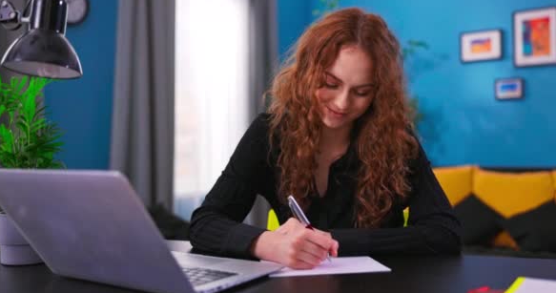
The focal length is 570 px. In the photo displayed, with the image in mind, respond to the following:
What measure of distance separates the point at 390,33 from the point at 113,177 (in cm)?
100

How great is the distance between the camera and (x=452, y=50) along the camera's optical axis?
14.0ft

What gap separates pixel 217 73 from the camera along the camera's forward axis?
3854 mm

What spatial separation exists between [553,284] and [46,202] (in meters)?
0.73

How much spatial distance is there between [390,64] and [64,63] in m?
0.79

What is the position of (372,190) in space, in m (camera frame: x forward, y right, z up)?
(1.44, 0.24, -0.11)

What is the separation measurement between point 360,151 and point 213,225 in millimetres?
479

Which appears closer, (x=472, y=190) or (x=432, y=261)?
(x=432, y=261)

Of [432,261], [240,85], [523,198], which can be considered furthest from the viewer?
[240,85]

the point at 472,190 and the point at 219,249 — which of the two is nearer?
the point at 219,249

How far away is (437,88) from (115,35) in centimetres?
243

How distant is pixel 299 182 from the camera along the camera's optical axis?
1446 millimetres

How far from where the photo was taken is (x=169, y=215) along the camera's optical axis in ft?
10.2

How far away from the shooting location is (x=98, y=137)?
3.12 meters

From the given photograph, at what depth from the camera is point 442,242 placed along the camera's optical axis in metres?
1.19

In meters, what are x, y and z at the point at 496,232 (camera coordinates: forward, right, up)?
(3.31, 1.27, -0.50)

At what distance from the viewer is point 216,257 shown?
106 centimetres

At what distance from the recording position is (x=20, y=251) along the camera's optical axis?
3.42ft

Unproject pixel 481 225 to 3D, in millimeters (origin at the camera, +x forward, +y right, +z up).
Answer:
(3310, 1183, -461)

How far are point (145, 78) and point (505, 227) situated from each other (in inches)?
86.6

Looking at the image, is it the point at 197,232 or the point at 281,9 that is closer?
the point at 197,232

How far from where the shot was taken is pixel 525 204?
326 centimetres

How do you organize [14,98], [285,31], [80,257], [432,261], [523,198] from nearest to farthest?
[80,257]
[432,261]
[14,98]
[523,198]
[285,31]
